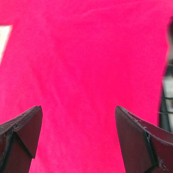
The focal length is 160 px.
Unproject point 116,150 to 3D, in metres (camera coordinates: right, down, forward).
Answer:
(0.058, 0.125, 0.306)

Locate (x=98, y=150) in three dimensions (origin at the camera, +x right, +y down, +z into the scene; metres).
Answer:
(0.024, 0.130, 0.316)

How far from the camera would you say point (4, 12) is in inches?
20.31

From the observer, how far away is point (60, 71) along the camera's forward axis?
38.9cm

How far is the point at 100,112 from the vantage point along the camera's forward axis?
333mm

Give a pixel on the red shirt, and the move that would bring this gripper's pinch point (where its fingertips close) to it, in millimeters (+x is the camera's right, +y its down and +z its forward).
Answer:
[80,83], offset (-6, -29, 215)

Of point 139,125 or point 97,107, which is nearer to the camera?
point 139,125

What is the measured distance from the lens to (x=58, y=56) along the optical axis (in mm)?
401

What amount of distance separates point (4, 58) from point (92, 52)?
0.281 metres

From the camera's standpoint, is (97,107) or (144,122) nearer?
(144,122)

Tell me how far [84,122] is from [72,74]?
0.390 feet

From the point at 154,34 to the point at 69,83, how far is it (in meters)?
0.210

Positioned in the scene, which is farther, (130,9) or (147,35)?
(130,9)

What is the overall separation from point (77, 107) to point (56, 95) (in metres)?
0.064

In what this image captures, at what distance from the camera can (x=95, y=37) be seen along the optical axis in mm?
376

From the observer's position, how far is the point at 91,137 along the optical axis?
32.7 centimetres

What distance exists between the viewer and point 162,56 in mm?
294

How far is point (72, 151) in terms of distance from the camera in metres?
0.333
